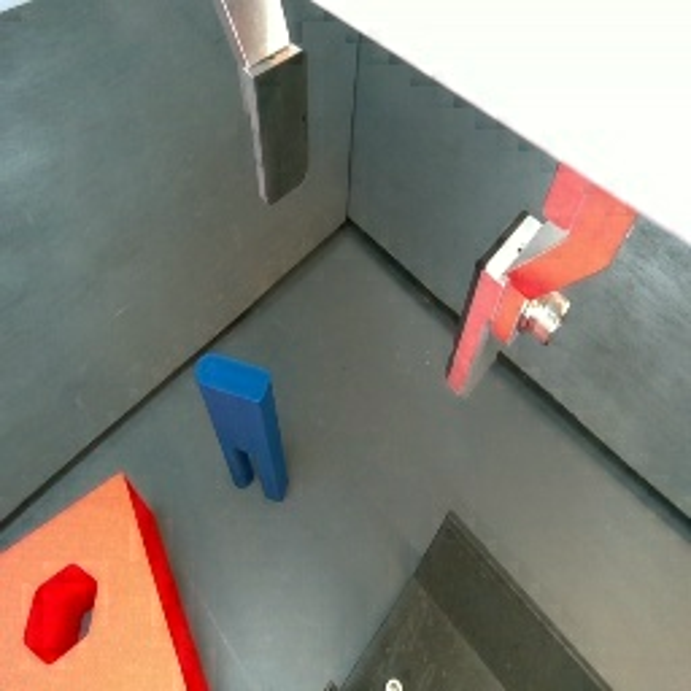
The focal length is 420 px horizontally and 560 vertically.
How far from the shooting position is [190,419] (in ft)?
1.053

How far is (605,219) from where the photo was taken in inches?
3.21

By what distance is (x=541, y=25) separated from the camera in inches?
2.66

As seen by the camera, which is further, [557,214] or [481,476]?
[481,476]

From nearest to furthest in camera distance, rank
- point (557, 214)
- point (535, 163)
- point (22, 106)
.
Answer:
point (557, 214) < point (22, 106) < point (535, 163)

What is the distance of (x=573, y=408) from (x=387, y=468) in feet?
0.461

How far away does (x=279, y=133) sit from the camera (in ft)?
0.405

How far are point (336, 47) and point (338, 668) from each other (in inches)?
14.99

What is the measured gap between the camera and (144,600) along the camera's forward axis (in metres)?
0.216

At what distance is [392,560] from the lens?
27.4 centimetres

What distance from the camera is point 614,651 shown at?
9.79 inches

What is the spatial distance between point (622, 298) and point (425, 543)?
0.188 meters

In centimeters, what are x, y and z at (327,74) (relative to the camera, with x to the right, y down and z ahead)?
(-0.9, -19.0, 39.0)

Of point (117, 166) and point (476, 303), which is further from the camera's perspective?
point (117, 166)

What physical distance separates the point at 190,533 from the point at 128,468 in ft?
0.206

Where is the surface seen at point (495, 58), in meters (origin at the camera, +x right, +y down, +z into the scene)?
(0.028, -0.039, 0.074)

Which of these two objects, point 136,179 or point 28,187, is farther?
point 136,179

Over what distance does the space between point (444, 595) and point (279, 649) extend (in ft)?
0.332

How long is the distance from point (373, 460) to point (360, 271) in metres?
0.142

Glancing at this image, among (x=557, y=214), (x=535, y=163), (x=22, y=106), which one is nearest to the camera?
(x=557, y=214)

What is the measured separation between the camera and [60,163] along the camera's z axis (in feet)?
0.941

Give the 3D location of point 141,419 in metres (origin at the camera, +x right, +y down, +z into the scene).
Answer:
(-0.149, 0.041, 0.321)

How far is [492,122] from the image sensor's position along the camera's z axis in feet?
1.122
